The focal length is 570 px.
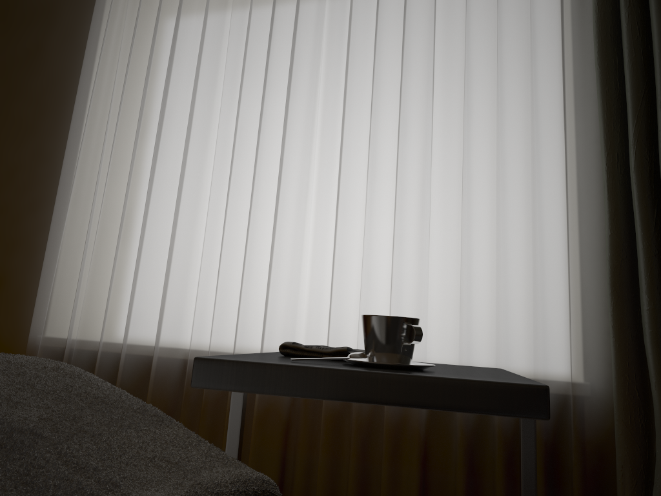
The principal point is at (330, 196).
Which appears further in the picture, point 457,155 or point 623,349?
point 457,155

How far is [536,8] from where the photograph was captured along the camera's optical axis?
77.5 inches

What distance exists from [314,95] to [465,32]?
59 cm

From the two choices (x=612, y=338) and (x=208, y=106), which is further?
(x=208, y=106)

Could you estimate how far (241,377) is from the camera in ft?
2.68

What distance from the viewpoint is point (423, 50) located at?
2076 mm

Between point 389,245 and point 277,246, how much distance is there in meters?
0.40

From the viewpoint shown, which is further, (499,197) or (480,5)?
(480,5)

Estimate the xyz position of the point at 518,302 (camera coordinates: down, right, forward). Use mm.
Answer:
(329, 583, 1774)

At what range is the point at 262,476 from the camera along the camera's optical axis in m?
0.59

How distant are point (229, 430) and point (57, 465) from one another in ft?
2.14

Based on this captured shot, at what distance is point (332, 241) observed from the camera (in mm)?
2025

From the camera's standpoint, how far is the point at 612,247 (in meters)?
1.61

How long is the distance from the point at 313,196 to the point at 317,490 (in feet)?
3.20

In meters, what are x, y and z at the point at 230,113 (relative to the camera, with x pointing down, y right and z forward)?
(-0.33, -0.40, 2.27)

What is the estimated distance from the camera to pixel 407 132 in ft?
6.56

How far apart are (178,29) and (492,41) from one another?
51.6 inches

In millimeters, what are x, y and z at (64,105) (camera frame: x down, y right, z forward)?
(-429, -1251, 2684)

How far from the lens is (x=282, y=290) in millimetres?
2003

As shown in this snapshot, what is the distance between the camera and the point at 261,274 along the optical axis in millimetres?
2073

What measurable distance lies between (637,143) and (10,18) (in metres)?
2.97

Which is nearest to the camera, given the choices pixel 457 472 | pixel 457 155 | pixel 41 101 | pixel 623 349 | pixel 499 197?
pixel 623 349

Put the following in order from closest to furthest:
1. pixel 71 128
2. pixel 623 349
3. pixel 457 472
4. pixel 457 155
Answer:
pixel 623 349 < pixel 457 472 < pixel 457 155 < pixel 71 128
